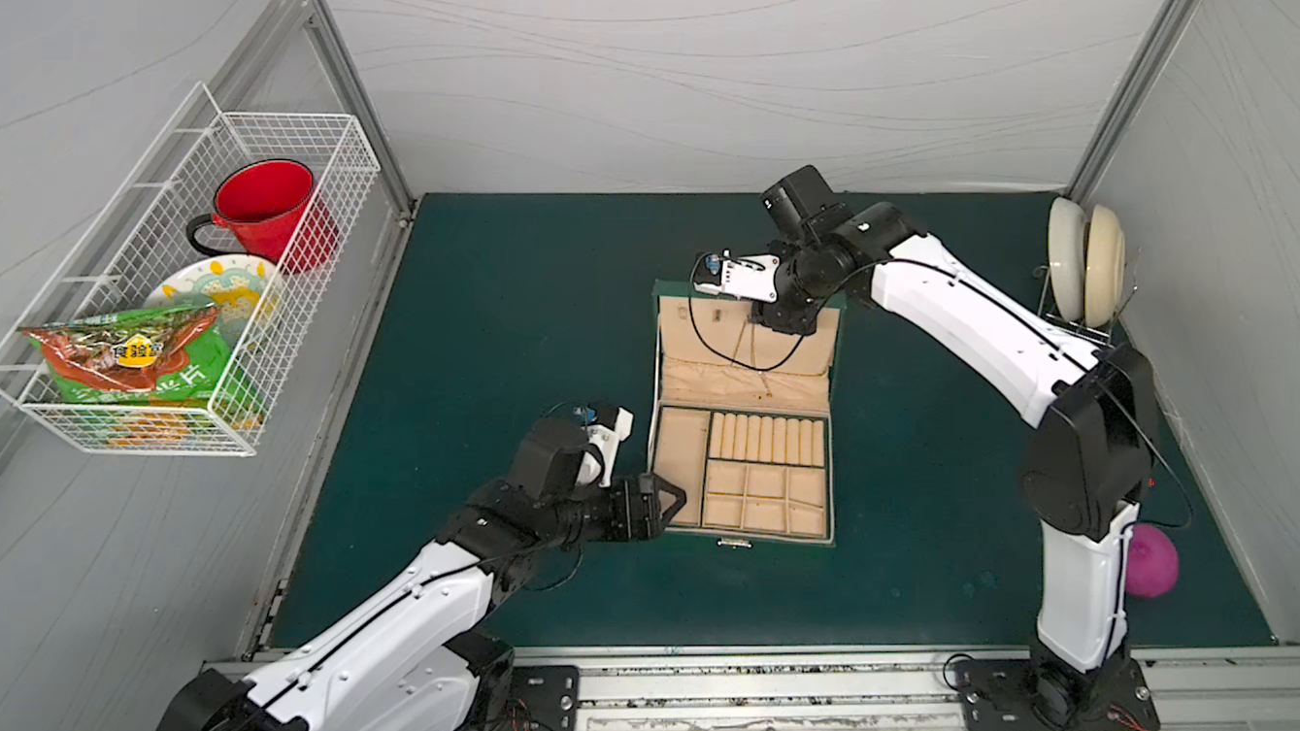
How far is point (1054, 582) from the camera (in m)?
0.617
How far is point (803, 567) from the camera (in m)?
0.829
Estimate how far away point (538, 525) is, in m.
0.653
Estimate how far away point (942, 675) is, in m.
0.758
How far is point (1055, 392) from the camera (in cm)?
50.4
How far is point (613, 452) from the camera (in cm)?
77.4
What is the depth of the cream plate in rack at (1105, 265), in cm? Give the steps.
Endpoints: (1105, 206), (1105, 324)
Real size ≈ 16.3 cm
Apparent size = 324 - 206 = 118 px
Focal length ≈ 710 px
Depth = focal length · real size / apparent size = 710 · 16.3 / 118 = 98.1 cm
